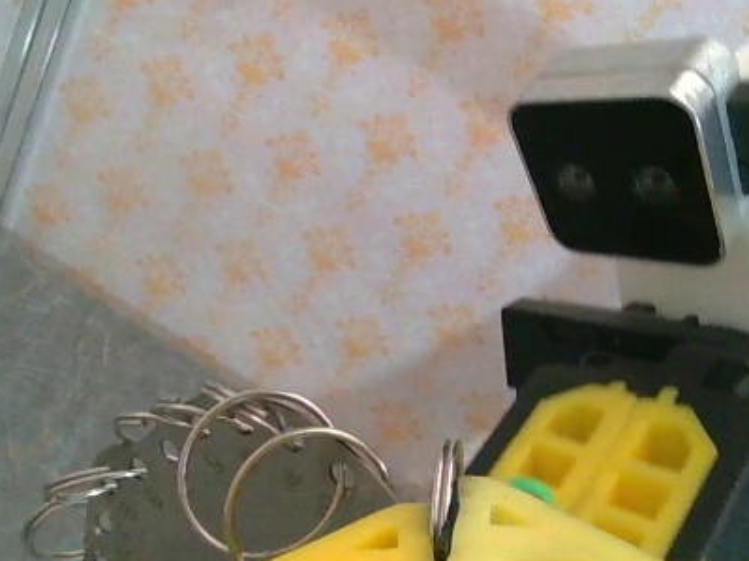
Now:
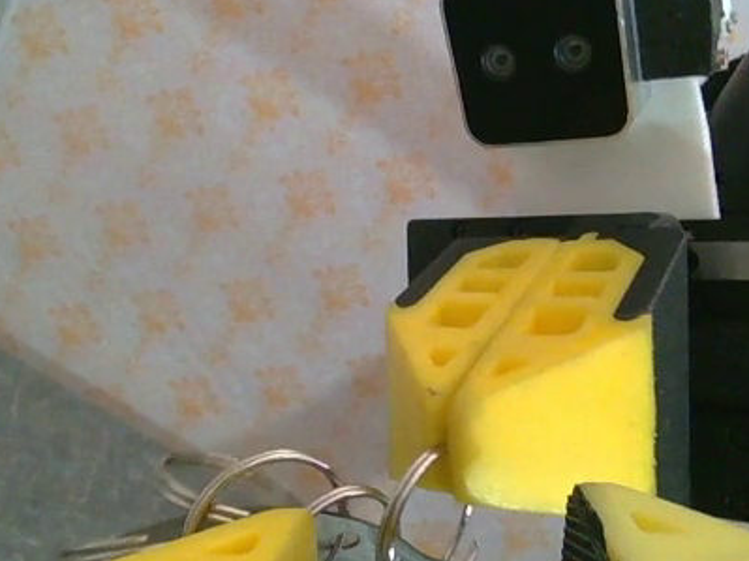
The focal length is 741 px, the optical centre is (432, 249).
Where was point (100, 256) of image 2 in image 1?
[185, 205]
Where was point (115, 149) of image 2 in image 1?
[199, 97]
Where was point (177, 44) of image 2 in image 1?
out of view
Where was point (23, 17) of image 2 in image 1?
out of view
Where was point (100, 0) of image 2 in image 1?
out of view
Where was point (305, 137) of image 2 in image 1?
[386, 80]
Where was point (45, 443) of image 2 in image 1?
[135, 384]
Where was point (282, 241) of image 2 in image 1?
[363, 187]
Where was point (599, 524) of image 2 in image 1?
on the gripper
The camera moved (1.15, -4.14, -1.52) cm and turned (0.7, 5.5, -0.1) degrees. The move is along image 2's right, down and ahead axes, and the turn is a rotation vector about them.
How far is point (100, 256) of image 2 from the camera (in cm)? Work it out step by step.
In image 1: (185, 205)
Lens distortion: small
Without the rotation = (185, 205) rotated by (-0.7, -5.5, 0.1) degrees = (103, 212)
Parallax in y = 212 - 256 = -44 px
Pixels from centre = 212 - 249 = -37 px
Depth = (focal length * move down - pixels from centre * move ahead) / parallax = (741 * (-4.14) - (-37) * (-1.52)) / (-44) = (-3067.74 - 56.24) / (-44) = -3123.98 / (-44) = 71.0 cm
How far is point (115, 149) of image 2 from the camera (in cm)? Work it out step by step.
In image 1: (199, 97)
Lens distortion: small
Without the rotation = (199, 97) rotated by (-0.7, -5.5, 0.1) degrees = (119, 101)
Parallax in y = 101 - 149 = -48 px
Pixels from centre = 101 - 249 = -148 px
Depth = (focal length * move down - pixels from centre * move ahead) / parallax = (741 * (-4.14) - (-148) * (-1.52)) / (-48) = (-3067.74 - 224.96) / (-48) = -3292.7 / (-48) = 68.6 cm
